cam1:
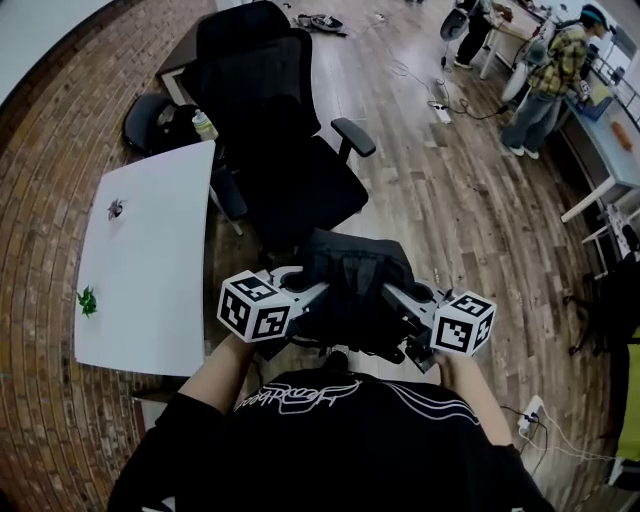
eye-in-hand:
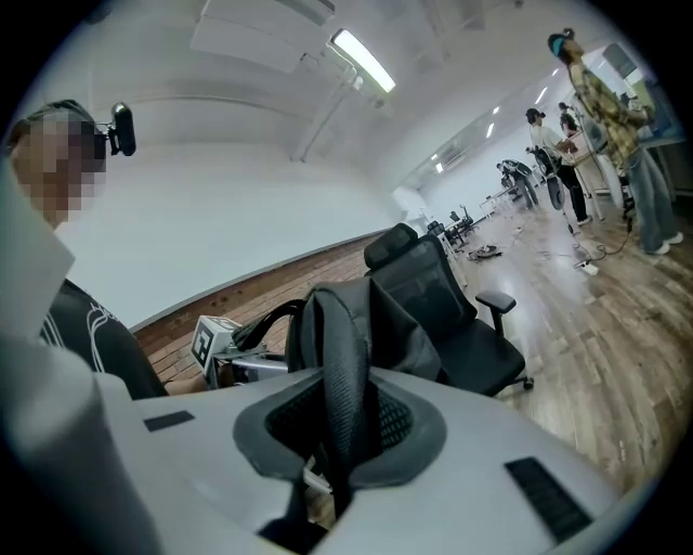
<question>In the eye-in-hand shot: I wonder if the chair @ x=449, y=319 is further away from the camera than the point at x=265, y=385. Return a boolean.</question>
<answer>True</answer>
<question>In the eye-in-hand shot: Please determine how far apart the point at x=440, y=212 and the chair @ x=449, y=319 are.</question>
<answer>447.5cm</answer>
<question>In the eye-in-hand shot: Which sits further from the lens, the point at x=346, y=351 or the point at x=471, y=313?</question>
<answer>The point at x=471, y=313</answer>
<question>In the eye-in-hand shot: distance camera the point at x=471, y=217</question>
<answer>377.1cm</answer>
